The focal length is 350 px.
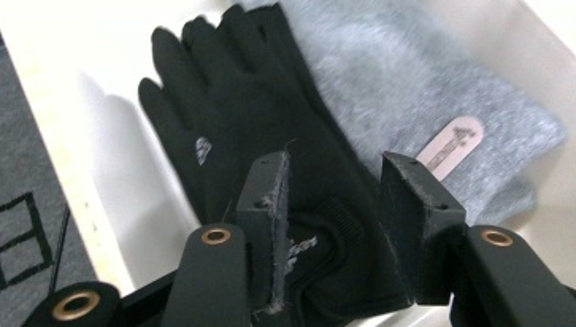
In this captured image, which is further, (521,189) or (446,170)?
(521,189)

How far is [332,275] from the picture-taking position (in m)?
0.167

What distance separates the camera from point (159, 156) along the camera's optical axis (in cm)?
22.2

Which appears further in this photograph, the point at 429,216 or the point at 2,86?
the point at 2,86

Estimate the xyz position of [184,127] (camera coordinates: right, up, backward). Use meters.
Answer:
(-0.062, 0.022, -0.211)

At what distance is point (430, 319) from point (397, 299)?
5.7 centimetres

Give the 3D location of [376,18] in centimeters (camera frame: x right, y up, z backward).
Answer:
(4.9, 8.1, -18.7)

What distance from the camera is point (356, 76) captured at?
0.591ft

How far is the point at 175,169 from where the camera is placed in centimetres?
21.6

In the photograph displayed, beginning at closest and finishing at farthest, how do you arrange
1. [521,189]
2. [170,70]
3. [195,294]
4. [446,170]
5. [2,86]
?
[195,294] → [446,170] → [521,189] → [170,70] → [2,86]

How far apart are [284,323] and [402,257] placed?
0.104 metres

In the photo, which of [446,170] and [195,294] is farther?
[446,170]

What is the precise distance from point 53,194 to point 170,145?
3.207 ft

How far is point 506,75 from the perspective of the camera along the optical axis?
0.175 m

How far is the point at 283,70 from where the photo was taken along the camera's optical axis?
183 millimetres

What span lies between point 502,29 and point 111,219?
0.198m

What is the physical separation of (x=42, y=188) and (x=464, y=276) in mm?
1185

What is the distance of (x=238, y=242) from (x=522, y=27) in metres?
0.174

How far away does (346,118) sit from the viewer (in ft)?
0.589

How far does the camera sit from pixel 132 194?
0.152 m

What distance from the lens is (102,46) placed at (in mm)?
221

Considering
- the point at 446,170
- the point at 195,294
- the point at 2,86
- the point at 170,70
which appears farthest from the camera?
the point at 2,86

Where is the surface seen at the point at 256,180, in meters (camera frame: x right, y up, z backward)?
(-0.008, -0.004, -0.089)
